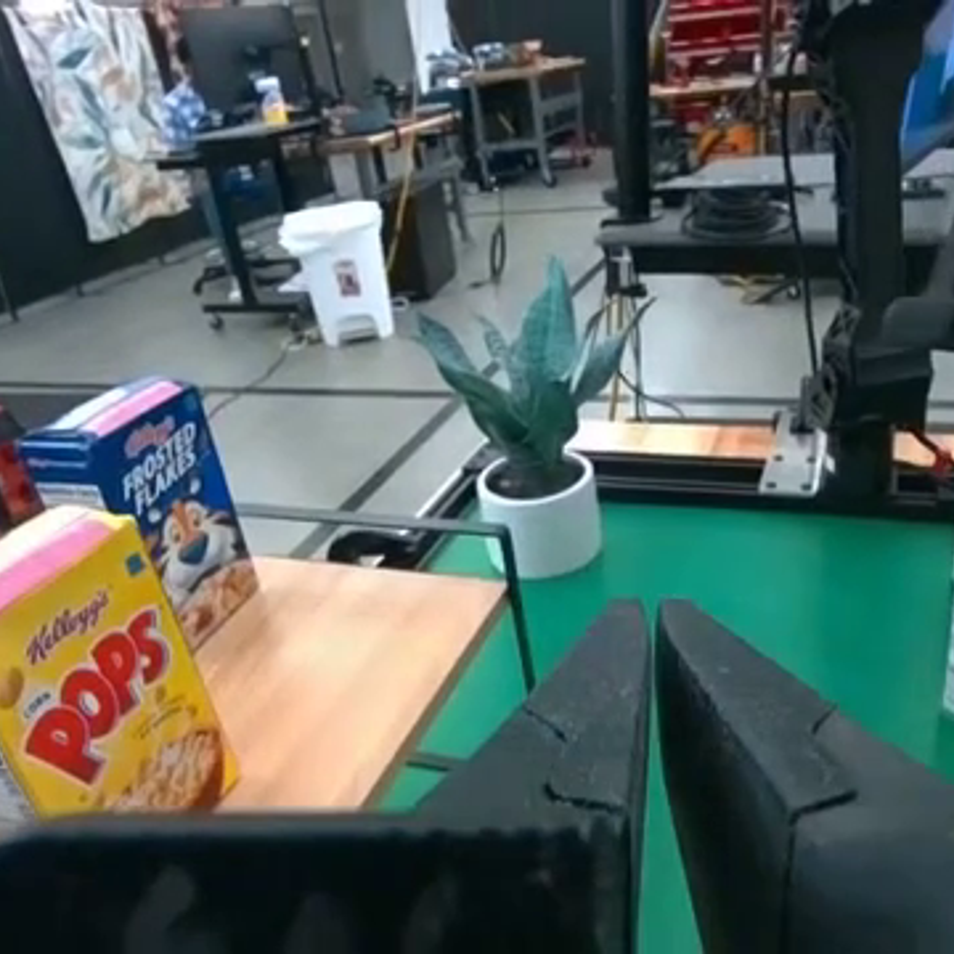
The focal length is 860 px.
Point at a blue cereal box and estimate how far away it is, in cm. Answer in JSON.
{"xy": [120, 459], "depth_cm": 37.7}
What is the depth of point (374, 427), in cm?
320.9
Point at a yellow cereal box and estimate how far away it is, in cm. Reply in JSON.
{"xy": [30, 658], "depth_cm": 25.9}
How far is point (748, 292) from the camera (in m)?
4.230
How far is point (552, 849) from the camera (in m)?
0.035
